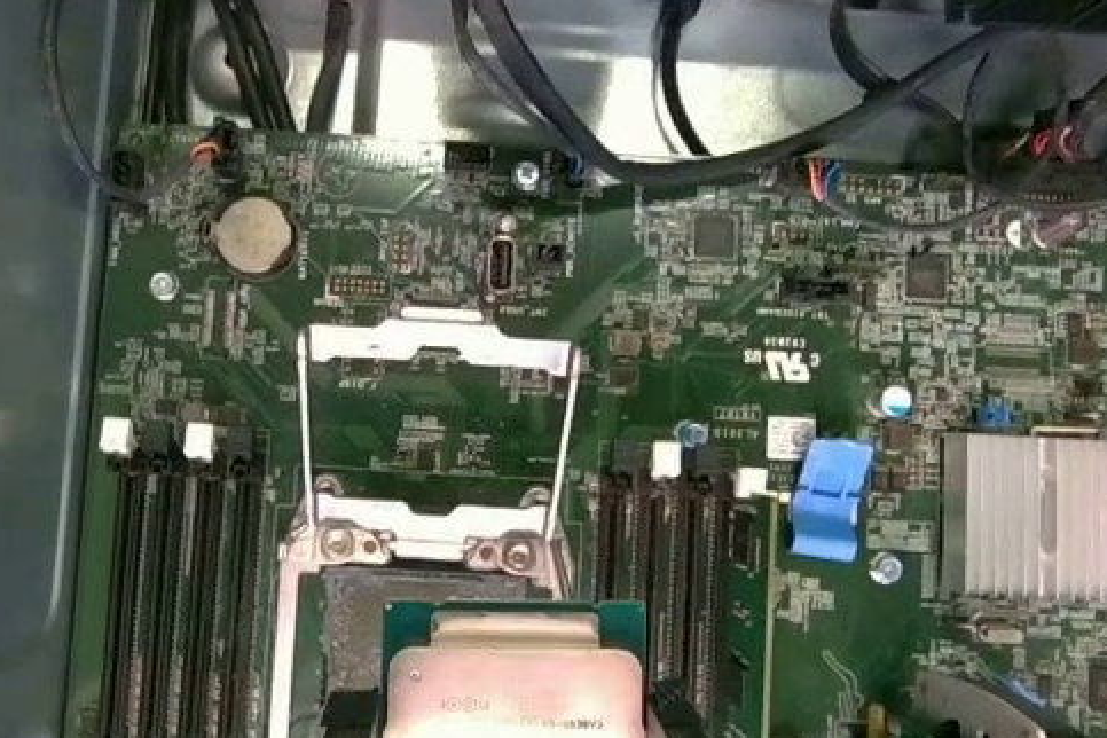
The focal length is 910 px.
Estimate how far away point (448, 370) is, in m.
0.241
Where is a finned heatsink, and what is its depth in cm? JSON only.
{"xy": [1037, 519], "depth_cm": 22.9}
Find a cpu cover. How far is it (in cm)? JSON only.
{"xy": [438, 342], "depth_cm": 24.0}
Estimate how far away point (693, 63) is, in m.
0.263
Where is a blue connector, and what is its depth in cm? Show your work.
Position in the image: (830, 496)
Edges: (820, 557), (837, 439)
Size in pixels = sqrt((837 - 820)^2 + (557 - 439)^2) = 119 px
Real size: about 3.1 cm
Distance from the camera = focal length * real size / size in pixels = 910 * 3.1 / 119 = 23.7 cm
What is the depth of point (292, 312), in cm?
24.2
